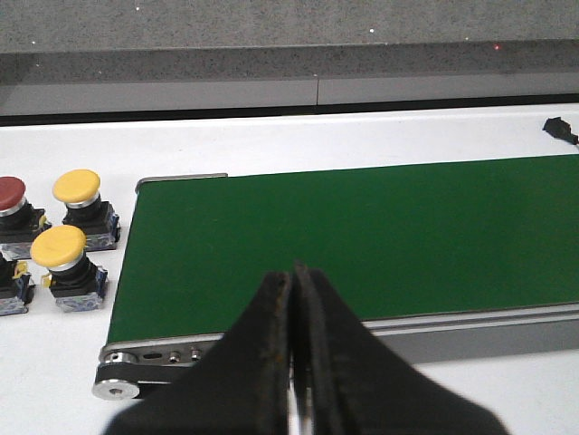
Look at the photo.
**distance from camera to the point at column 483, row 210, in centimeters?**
36.4 centimeters

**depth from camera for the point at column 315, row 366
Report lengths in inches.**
3.1 inches

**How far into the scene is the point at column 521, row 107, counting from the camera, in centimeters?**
58.7 centimeters

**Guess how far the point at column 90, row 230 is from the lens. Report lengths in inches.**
15.7 inches

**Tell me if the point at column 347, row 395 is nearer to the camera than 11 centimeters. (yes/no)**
yes

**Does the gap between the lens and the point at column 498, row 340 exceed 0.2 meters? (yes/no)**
yes

